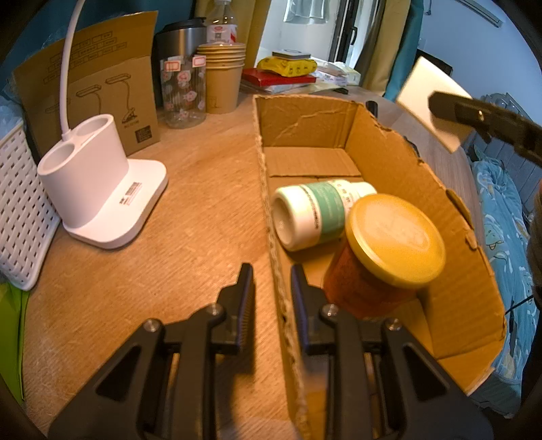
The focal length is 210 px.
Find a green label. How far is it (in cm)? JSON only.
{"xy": [331, 209], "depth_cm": 12.2}
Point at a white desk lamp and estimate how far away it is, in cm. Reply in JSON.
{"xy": [101, 189], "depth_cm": 13.4}
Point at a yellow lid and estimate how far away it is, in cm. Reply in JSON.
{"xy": [394, 240], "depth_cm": 7.8}
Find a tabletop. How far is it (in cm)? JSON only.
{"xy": [189, 210], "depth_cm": 16.5}
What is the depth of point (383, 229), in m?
0.082
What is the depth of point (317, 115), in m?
0.204
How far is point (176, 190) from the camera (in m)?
0.178
